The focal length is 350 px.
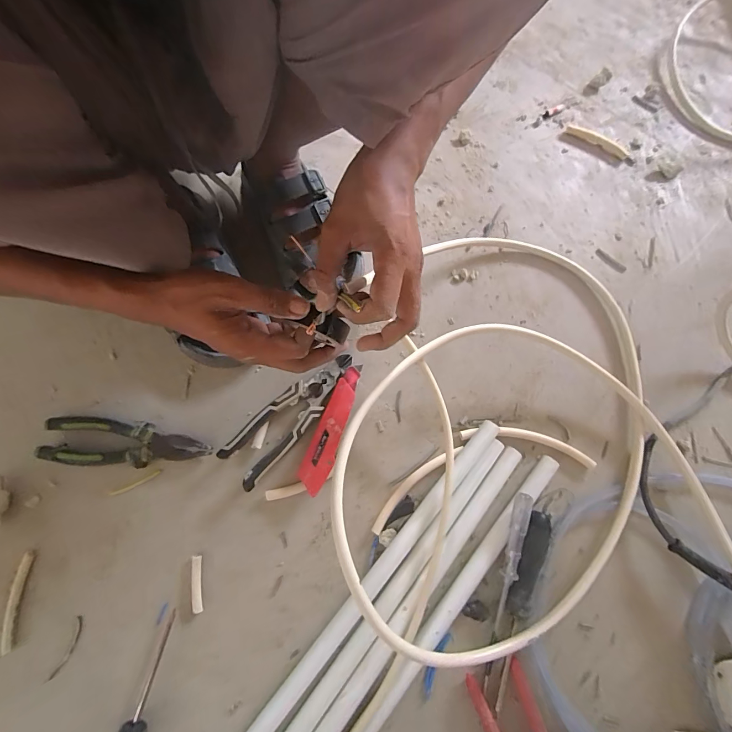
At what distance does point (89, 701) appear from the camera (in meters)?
0.34

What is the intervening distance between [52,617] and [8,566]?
7.0 cm

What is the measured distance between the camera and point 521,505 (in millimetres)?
377

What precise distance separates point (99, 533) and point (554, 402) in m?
0.55

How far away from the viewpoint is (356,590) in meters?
0.28

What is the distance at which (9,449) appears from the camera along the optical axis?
41.0 cm

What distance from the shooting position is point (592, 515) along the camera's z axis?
1.331 ft

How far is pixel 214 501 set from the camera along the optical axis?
0.40 metres

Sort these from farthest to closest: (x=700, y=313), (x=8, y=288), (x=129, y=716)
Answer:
(x=700, y=313) > (x=129, y=716) > (x=8, y=288)

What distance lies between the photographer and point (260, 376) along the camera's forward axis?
44.7cm

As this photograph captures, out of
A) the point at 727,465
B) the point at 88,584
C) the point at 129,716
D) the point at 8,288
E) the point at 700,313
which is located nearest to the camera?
the point at 8,288

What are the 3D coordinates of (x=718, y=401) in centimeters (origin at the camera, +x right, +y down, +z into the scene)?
(43.9, 4.4, 44.1)

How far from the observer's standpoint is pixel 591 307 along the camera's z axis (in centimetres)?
47.4

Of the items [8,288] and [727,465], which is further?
[727,465]

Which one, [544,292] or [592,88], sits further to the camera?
[592,88]

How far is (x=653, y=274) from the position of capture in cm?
49.2

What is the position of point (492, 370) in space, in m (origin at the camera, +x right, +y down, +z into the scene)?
(0.162, 0.005, 0.454)

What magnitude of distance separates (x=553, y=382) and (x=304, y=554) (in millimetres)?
364

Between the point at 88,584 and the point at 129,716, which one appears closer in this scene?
the point at 129,716

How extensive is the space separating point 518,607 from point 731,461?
319mm

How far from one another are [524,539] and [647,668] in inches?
7.01

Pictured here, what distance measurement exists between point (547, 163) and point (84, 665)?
0.85 meters

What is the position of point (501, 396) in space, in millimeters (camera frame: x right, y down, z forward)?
(171, 39, 446)
